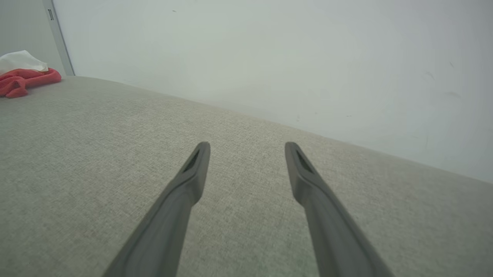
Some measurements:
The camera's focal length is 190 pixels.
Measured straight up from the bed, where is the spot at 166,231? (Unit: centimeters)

5.4 centimetres

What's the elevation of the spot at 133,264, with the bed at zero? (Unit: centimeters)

5.5 centimetres

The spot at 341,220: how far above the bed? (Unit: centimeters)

6.5 centimetres

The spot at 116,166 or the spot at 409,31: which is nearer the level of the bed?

the spot at 116,166

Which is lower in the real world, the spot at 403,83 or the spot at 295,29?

the spot at 403,83

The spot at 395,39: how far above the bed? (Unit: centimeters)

14.4 centimetres

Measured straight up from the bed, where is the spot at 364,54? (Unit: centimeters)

11.0 centimetres

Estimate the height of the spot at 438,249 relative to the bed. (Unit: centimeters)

0.0 centimetres

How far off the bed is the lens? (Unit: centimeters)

11.6 centimetres

